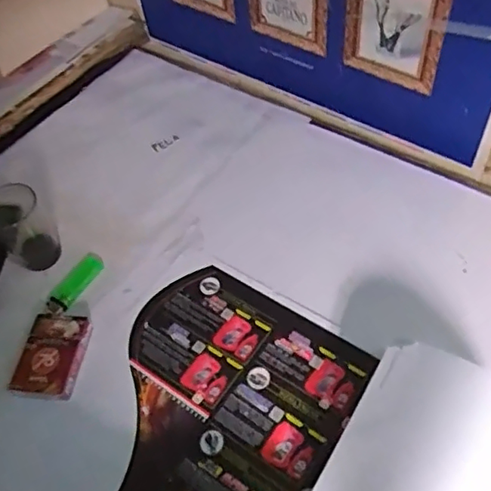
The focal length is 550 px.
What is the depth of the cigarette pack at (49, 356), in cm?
59.3
